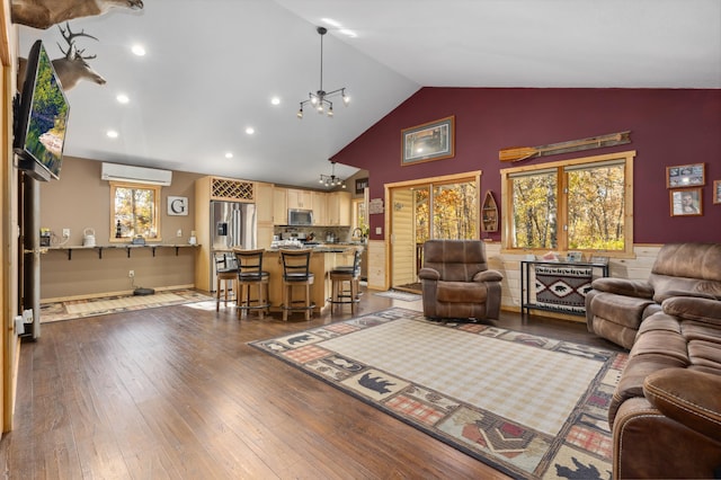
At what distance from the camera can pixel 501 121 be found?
5289 millimetres

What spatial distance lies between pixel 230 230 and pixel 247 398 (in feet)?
17.0

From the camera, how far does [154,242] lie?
21.8ft

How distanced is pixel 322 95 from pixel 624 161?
392cm

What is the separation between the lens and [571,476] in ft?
5.21

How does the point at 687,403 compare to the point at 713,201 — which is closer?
the point at 687,403

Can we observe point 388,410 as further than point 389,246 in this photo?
No

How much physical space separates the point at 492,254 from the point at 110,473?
508 centimetres

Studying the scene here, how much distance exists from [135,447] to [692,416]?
2.40 meters

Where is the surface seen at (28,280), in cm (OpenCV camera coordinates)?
(-355, 43, 362)

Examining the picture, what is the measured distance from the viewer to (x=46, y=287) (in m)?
5.57

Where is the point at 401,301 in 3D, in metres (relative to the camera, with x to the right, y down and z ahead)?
(0.70, 1.05, 5.80)

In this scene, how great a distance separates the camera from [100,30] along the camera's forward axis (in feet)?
12.0

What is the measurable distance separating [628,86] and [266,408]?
5195 millimetres

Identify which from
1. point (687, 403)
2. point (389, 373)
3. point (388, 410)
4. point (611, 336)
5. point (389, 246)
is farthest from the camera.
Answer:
point (389, 246)

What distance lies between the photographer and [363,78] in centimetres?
554

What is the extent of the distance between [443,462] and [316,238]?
26.2ft

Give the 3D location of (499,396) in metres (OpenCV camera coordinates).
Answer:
(0.97, 1.09, 2.37)

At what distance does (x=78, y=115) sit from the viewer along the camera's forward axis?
16.0 ft

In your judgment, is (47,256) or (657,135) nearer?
(657,135)

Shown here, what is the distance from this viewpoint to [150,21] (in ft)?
12.2

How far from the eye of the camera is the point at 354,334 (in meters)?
3.87

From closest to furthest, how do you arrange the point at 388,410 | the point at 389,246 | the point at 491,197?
the point at 388,410 < the point at 491,197 < the point at 389,246
